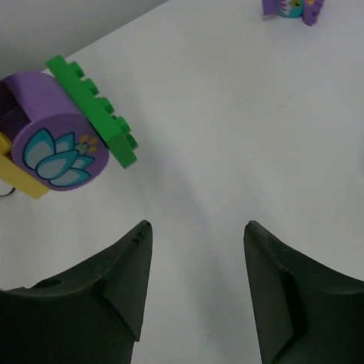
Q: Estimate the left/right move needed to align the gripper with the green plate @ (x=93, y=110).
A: left: 5.1cm
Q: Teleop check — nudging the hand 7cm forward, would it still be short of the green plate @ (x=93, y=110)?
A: no
